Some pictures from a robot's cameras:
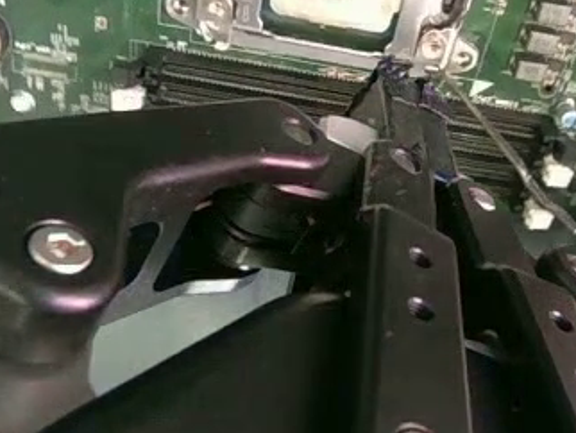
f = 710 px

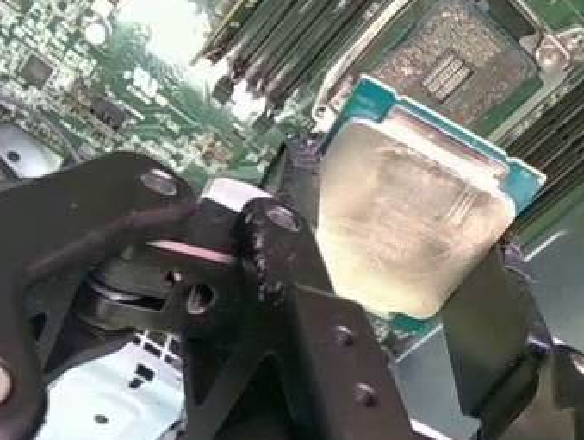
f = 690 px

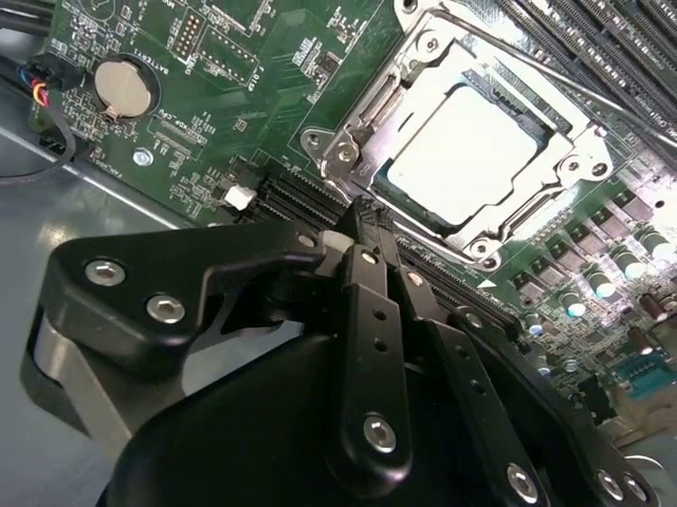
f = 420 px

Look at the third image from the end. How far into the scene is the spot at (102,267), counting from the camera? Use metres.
0.073 meters.
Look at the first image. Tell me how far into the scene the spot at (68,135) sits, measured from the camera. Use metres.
0.086 meters.
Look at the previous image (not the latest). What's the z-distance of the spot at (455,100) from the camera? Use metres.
0.289 meters.
